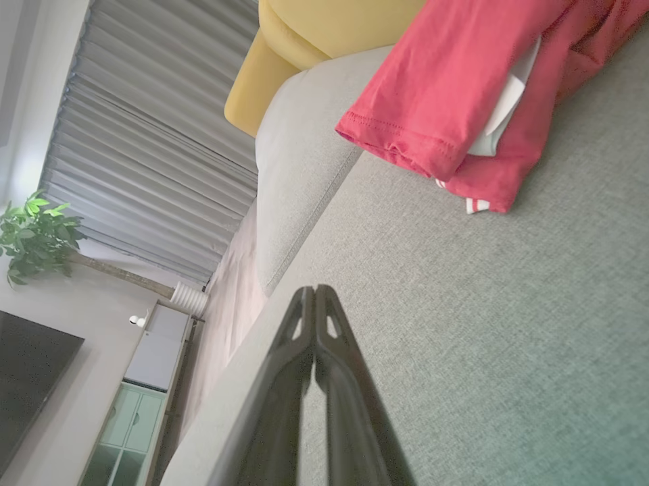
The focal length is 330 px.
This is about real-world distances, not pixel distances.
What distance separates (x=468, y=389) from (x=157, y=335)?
9.705 feet

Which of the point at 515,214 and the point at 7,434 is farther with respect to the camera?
the point at 7,434

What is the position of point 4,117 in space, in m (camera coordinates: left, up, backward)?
(2.924, 1.157, -2.905)

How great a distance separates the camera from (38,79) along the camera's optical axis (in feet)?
9.73

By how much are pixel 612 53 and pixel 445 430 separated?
0.19 m

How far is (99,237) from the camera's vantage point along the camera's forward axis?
3.72 meters

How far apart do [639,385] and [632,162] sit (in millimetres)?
87

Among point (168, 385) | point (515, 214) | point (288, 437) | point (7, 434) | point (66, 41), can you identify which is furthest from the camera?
point (66, 41)

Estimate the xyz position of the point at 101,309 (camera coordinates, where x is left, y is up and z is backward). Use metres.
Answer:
(2.041, -0.604, -2.895)

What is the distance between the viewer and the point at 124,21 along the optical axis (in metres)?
2.95

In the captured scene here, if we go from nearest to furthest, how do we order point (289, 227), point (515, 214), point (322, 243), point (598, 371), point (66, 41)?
point (598, 371), point (515, 214), point (322, 243), point (289, 227), point (66, 41)

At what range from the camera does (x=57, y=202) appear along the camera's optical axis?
348.9cm

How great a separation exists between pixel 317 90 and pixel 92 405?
2562 millimetres

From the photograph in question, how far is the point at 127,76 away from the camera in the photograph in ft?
10.25

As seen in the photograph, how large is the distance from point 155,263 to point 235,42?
2.57m

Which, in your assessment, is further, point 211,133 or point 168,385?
point 211,133

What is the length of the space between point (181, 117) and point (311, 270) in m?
3.55

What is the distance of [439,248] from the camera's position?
0.657 feet

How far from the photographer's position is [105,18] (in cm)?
292.1

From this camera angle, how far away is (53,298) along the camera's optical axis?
2.73 meters

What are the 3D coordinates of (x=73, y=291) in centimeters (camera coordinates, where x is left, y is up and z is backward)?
(229.5, -44.3, -288.8)

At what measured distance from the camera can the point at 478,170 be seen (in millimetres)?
180

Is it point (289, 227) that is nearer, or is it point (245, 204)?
point (289, 227)
